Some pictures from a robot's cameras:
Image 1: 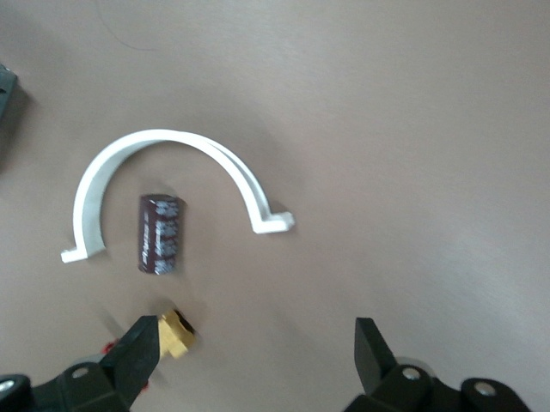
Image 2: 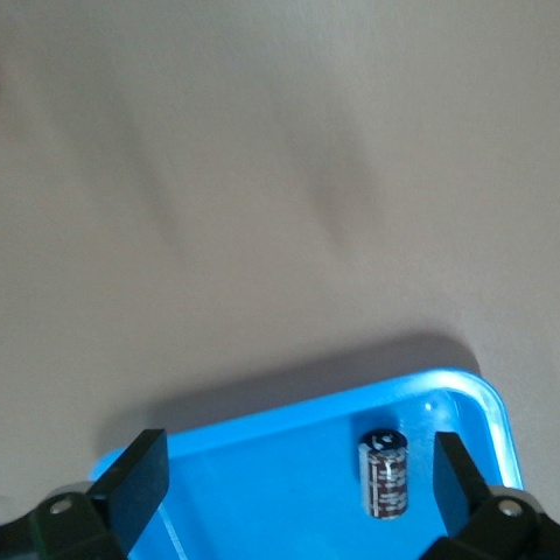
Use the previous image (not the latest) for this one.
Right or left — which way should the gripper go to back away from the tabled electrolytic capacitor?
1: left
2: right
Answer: 2
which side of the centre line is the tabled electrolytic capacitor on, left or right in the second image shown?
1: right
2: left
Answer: 1
